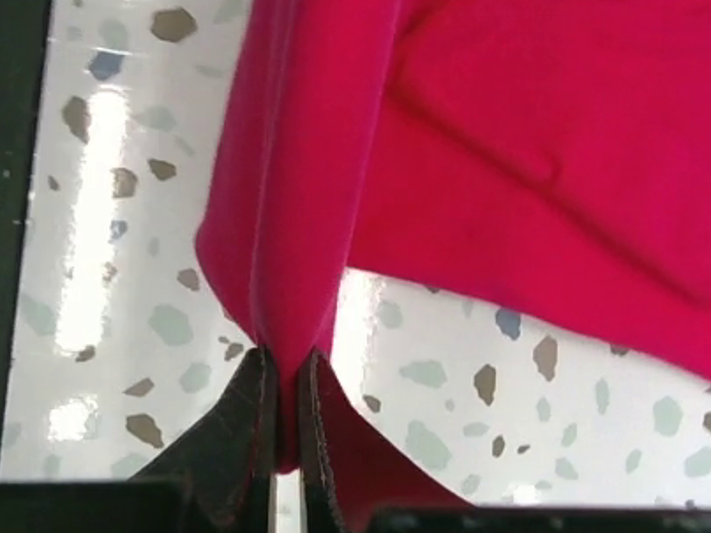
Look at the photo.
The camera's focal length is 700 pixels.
Depth to the spot at pixel x=202, y=67, please. Tell me briefly. 29.1cm from the camera.
Check whether the distance from the camera to the spot at pixel x=553, y=376 is below 20cm. no
Depth estimate for the spot at pixel x=591, y=484, please. Tell me briefly. About 34.2cm from the camera.
Tell me the distance from the viewpoint to the spot at pixel x=620, y=341. Tell me briefly. 32.9cm from the camera.
